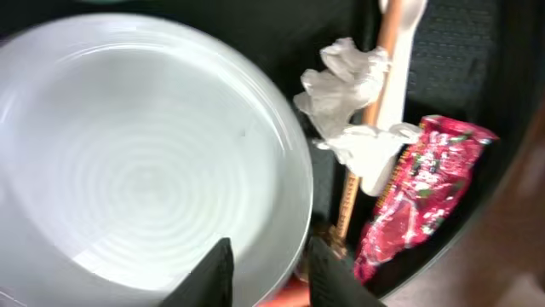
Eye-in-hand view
Q1. What lateral offset separates the wooden chopsticks seen at x=345, y=205 from the gripper's fingertips?
A1. right 2.0 inches

Q2. What lateral offset separates the white utensil seen at x=397, y=77 from the gripper's fingertips?
A2. right 2.8 inches

Q3. What lateral offset separates the pale grey plate seen at x=145, y=170 from the gripper's fingertips?
A3. left 2.9 inches

Q4. What lateral offset separates the glossy red wrapper seen at x=417, y=196 from the gripper's fingertips?
A4. right 3.9 inches

Q5. What lateral offset separates the crumpled napkin seen at x=345, y=81 from the gripper's fingertips?
A5. right 1.5 inches

